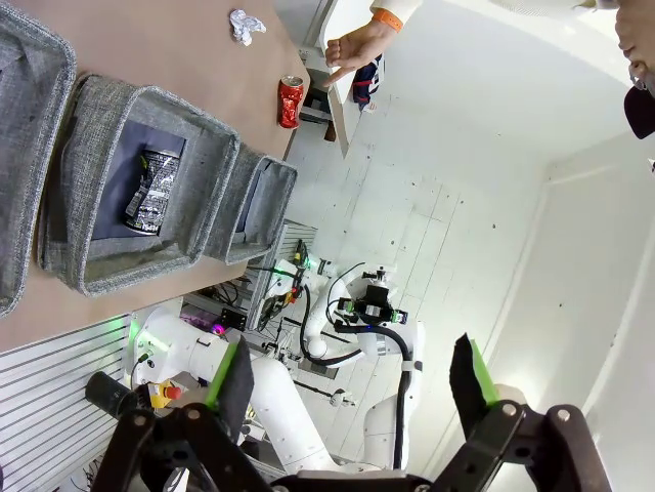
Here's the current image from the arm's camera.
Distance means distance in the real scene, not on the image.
Euclidean point x=640, y=208–point x=293, y=62 = 2.19 m
distance point x=447, y=263 to point x=465, y=204 = 0.62 m
depth reading for point x=159, y=178 = 0.43 m
distance camera to point x=437, y=370 = 3.69 m
depth at point x=640, y=208 = 1.70 m
depth at point x=413, y=227 = 3.64 m
